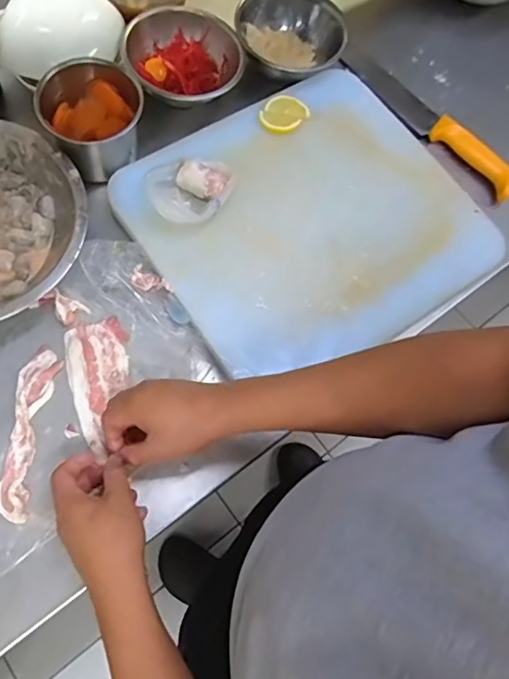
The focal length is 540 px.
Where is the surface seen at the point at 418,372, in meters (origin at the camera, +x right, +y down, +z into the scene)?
(0.123, 0.025, 0.432)

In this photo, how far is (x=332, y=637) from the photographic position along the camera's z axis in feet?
0.980

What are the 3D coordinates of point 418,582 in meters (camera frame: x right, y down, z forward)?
(0.079, 0.119, 0.279)

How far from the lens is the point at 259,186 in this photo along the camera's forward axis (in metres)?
0.658

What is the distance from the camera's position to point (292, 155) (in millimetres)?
681

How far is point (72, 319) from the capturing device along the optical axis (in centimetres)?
58.3

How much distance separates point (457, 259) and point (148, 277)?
0.381 metres

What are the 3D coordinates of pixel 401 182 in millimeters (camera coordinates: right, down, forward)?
(179, -198, 699)

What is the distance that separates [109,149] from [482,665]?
60.8cm

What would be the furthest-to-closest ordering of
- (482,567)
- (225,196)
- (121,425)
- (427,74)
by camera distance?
1. (427,74)
2. (225,196)
3. (121,425)
4. (482,567)

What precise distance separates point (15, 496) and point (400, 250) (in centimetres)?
51.9

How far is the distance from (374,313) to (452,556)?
397 mm

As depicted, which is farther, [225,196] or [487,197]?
[487,197]

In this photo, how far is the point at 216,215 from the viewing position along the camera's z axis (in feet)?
1.999

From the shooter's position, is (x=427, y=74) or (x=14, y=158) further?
(x=427, y=74)

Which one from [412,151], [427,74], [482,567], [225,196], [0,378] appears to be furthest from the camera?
[427,74]

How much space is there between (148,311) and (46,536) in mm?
253

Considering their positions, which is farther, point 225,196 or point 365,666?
point 225,196

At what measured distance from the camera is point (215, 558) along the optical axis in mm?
1344

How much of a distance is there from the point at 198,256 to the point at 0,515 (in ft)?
1.107

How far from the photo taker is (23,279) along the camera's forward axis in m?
0.572

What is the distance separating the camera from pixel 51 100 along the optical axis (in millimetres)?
609

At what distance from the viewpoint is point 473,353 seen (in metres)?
0.420
